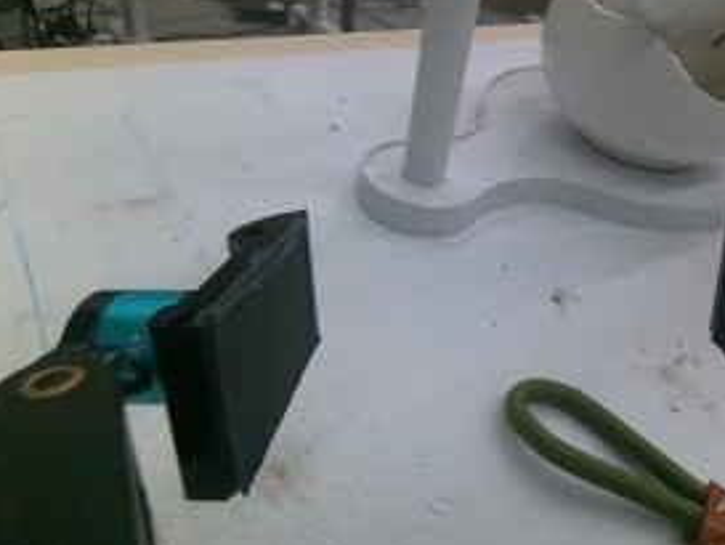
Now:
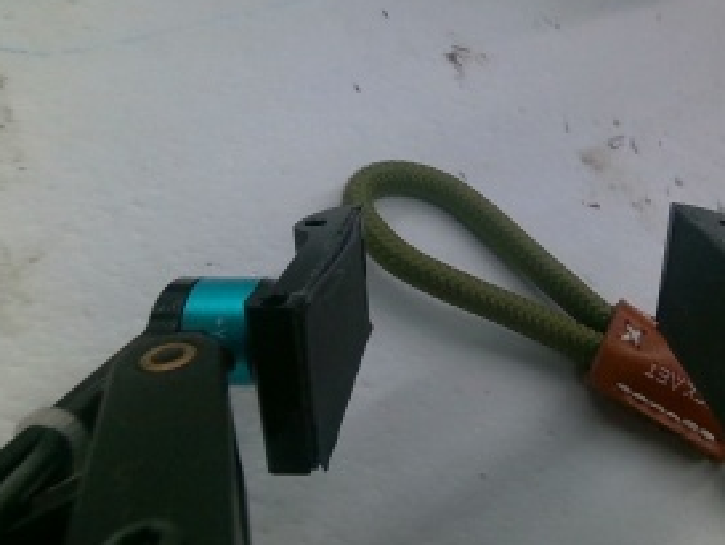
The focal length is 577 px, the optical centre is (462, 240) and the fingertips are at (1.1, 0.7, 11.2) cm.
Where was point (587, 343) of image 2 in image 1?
[692, 513]
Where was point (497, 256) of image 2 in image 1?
[613, 448]
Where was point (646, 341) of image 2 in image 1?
out of view
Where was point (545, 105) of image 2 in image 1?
[626, 332]
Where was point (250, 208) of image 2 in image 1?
[440, 413]
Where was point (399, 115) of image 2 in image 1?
[528, 343]
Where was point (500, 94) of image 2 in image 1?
[594, 325]
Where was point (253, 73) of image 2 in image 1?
[425, 314]
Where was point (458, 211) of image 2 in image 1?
[582, 414]
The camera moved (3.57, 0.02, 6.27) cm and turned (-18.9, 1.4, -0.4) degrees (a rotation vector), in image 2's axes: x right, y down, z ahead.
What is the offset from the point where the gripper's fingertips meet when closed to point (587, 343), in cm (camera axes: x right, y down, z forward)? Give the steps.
Same point in image 1: (692, 513)
Lens distortion: small
With the camera's turn undone = (692, 513) rotated by (18.9, -1.4, 0.4) degrees = (655, 305)
Parallax in x = 655 - 587 = 68 px
Pixels from centre = 655 - 462 = 193 px
Depth = (focal length × move right - pixels from centre × move ahead) / parallax = (577 × 3.57 - 193 × 6.27) / 68 = (2059.89 - 1210.11) / 68 = 849.78 / 68 = 12.5 cm
Right of the camera = (x - centre x) × depth / focal length = (587 - 462) × 12.5 / 577 = 2.7 cm
Down from the camera = (y - centre y) × depth / focal length = (343 - 240) × 12.5 / 577 = 2.2 cm
From the fingertips = (right, down, depth) - fingertips = (2.7, 2.2, 12.5) - (1.1, 0.7, 11.2) = (1.6, 1.5, 1.3) cm
If I closed now, would that point be between the fingertips? no
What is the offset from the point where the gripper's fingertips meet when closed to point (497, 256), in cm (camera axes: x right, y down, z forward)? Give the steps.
Same point in image 1: (613, 448)
Lens distortion: small
With the camera's turn undone = (613, 448) rotated by (18.9, -1.4, 0.4) degrees = (589, 250)
Parallax in x = 589 - 497 = 92 px
Pixels from centre = 589 - 462 = 127 px
Depth = (focal length × move right - pixels from centre × move ahead) / parallax = (577 × 3.57 - 127 × 6.27) / 92 = (2059.89 - 796.29) / 92 = 1263.6 / 92 = 13.7 cm
Right of the camera = (x - centre x) × depth / focal length = (497 - 462) × 13.7 / 577 = 0.8 cm
Down from the camera = (y - centre y) × depth / focal length = (256 - 240) × 13.7 / 577 = 0.4 cm
From the fingertips = (right, down, depth) - fingertips = (0.8, 0.4, 13.7) - (1.1, 0.7, 11.2) = (-0.3, -0.3, 2.5) cm
If I closed now, would that point be between the fingertips? no
